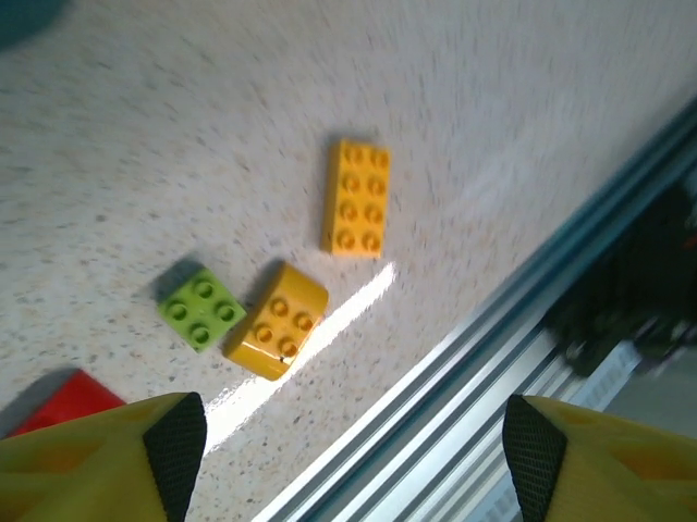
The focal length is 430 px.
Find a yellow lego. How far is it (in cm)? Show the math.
Position in the image: (359, 165)
Endpoints: (351, 254), (361, 144)
Size in the image = sqrt((361 - 351)^2 + (254 - 144)^2) = 110 px
Actual size ≈ 6.2 cm
Distance = focal length * actual size / size in the image = 430 * 6.2 / 110 = 24.2 cm
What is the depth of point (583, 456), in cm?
6.4
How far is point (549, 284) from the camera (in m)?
0.334
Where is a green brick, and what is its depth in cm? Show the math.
Position in the image: (202, 310)
Endpoints: (177, 332), (226, 290)
Size in the image = sqrt((226 - 177)^2 + (332 - 290)^2) = 65 px
Actual size ≈ 3.1 cm
Distance = focal length * actual size / size in the image = 430 * 3.1 / 65 = 20.5 cm
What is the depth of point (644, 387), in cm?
39.7
